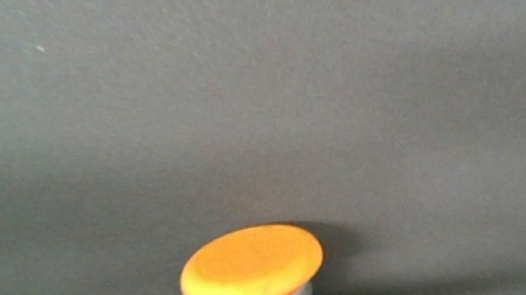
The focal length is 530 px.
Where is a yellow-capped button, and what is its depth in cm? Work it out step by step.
Location: (250, 268)
Endpoints: (181, 285), (321, 250)
Size in pixels = sqrt((321 - 181)**2 + (285 - 250)**2) = 144 px
Physical size ~ 3.9 cm
Distance from the camera = focal length * physical size / size in pixels = 530 * 3.9 / 144 = 14.4 cm
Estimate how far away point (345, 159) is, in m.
0.16
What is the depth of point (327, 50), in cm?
15.1
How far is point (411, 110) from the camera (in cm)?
15.4
